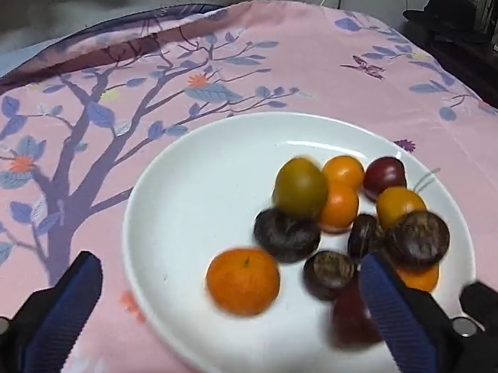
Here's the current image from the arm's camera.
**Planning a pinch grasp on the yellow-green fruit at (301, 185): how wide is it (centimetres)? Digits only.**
3.5

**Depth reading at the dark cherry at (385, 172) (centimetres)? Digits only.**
25.3

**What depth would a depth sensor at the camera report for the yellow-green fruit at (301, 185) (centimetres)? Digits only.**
21.7

